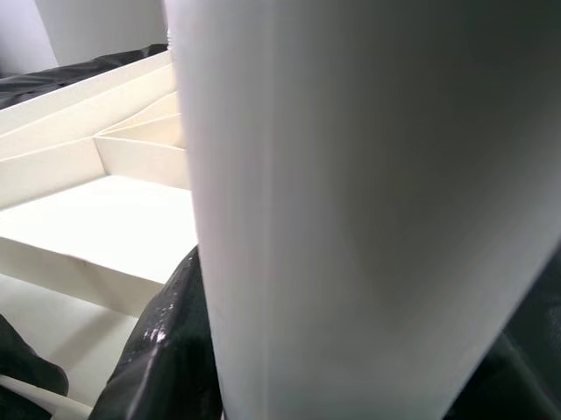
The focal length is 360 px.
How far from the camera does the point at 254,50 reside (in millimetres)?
43

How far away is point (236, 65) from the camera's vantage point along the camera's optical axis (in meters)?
0.044

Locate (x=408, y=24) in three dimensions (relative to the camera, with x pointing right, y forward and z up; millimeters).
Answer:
(14, 38, 20)

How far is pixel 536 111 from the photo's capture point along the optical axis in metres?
0.041

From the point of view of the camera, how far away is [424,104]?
43 mm

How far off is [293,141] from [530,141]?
29 mm

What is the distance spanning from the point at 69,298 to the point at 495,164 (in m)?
0.239

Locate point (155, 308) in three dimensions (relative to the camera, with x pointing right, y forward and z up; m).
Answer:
(-0.022, 0.064, -0.018)

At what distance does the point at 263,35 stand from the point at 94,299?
0.702ft

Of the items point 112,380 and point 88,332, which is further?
point 88,332

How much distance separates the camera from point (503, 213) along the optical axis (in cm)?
4.8

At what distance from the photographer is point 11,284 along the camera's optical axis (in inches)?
8.72

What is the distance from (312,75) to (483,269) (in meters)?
0.038

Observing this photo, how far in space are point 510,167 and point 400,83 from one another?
18mm

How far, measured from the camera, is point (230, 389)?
6.2 cm

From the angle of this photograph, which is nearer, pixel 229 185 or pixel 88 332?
pixel 229 185

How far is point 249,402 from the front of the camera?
61 millimetres

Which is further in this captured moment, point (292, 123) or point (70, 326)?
point (70, 326)

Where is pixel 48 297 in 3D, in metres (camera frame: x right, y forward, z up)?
(-0.141, 0.215, -0.055)

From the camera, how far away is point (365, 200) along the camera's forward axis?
0.049 m
